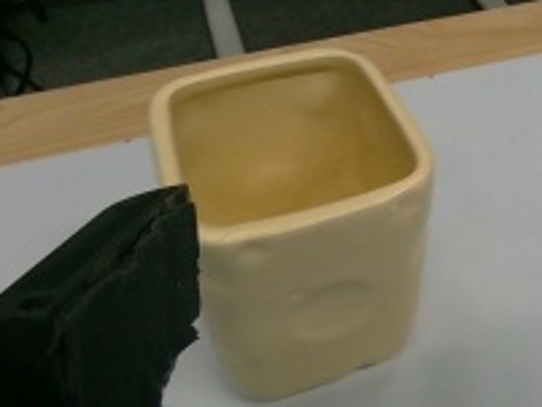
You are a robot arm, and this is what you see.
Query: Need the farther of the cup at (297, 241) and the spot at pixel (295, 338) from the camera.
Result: The spot at pixel (295, 338).
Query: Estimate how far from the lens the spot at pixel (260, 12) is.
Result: Around 1673 mm.
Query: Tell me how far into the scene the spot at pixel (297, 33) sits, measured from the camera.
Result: Around 1589 mm.
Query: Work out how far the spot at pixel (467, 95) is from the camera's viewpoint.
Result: Around 369 mm.
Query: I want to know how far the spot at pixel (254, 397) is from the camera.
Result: Around 251 mm.
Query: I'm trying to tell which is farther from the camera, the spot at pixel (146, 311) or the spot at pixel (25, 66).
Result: The spot at pixel (25, 66).
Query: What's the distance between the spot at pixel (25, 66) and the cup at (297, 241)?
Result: Around 1588 mm.
